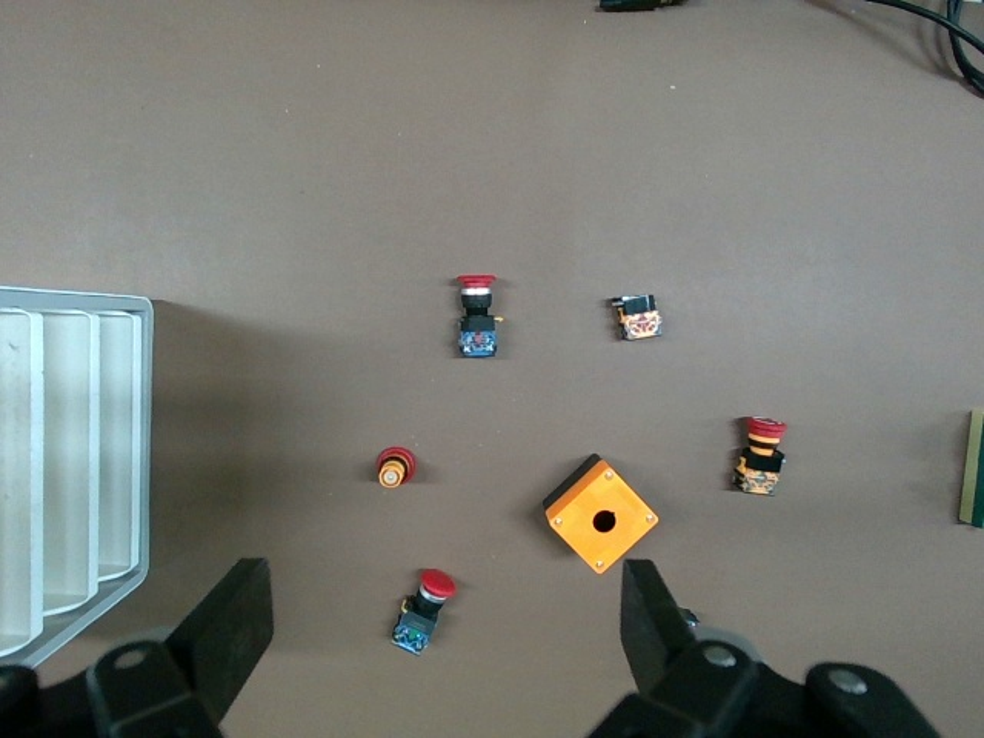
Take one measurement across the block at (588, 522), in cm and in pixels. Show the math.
True size ≈ 7.7 cm
Opposite edges: (567, 543), (627, 486)
Apparent size = sqrt((627 - 567)^2 + (543 - 486)^2) = 83 px
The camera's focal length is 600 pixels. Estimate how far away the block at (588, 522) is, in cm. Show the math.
Distance from the camera = focal length * true size / apparent size = 600 * 7.7 / 83 = 55.7 cm
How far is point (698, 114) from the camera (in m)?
0.59
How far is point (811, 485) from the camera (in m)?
0.63
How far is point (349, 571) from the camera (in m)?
0.61
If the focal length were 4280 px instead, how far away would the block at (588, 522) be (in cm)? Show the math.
Distance from the camera = focal length * true size / apparent size = 4280 * 7.7 / 83 = 397.1 cm
